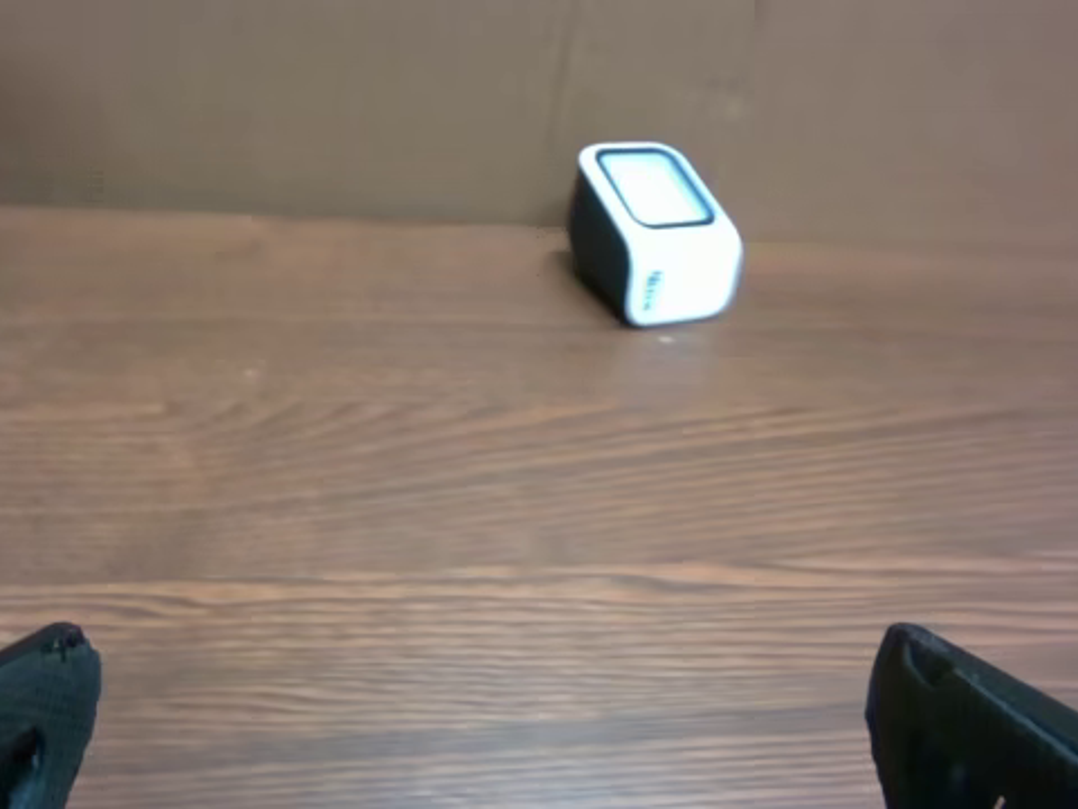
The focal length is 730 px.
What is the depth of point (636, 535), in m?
0.349
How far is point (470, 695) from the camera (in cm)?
27.3
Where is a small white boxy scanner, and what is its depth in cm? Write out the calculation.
Pixel: (654, 237)
Opposite edges: (569, 233), (737, 233)
Size in the image = 737 − 569 = 168 px
Real size ≈ 11.9 cm
Distance from the camera = focal length × real size ÷ size in the image = 730 × 11.9 ÷ 168 = 51.7 cm
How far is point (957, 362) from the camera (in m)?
0.516
